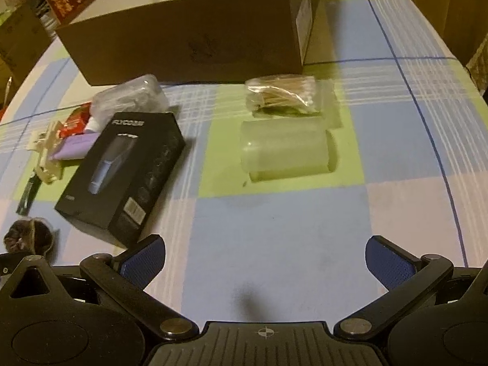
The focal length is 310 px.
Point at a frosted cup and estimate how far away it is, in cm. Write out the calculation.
Location: (281, 148)
Edges: (241, 151), (328, 143)
Size in the image = sqrt((328 - 241)**2 + (151 - 143)**2) = 87 px
Actual size ~ 7.2 cm
Distance = focal length * actual size / size in the image = 310 * 7.2 / 87 = 25.7 cm
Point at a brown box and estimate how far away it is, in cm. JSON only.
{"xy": [219, 12], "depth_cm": 27.3}
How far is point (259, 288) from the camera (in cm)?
21.6
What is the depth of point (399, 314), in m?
0.061
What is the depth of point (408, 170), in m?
0.249
